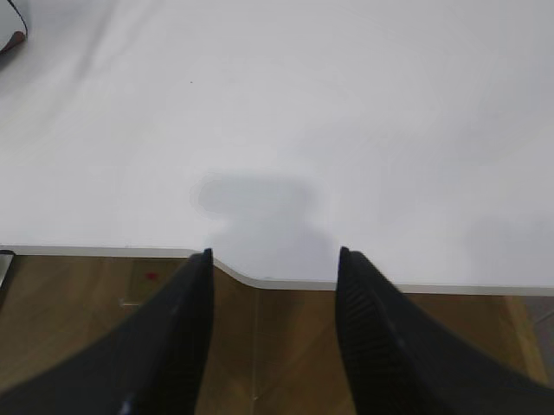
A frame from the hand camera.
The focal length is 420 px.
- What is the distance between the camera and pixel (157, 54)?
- 46.2 cm
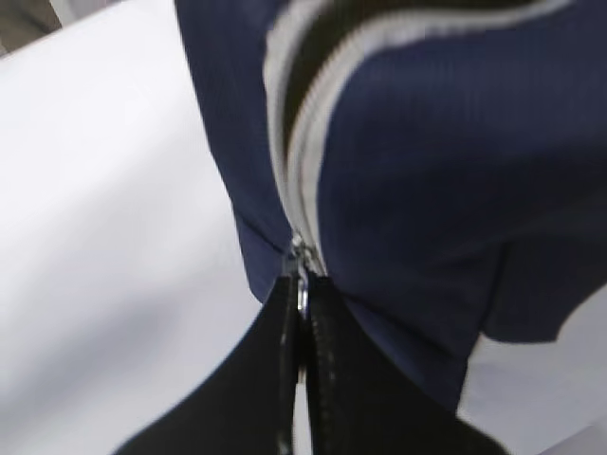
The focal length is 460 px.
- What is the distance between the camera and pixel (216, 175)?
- 36.0 cm
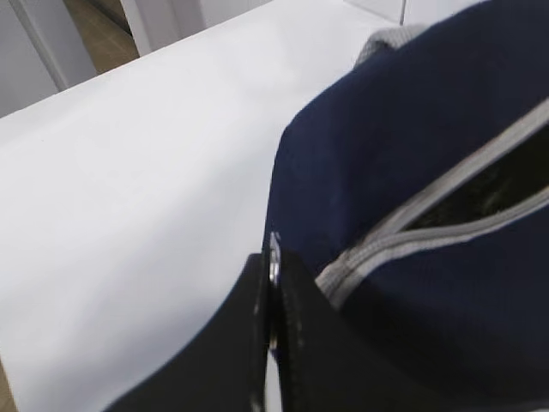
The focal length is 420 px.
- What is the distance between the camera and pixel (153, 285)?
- 37.8 cm
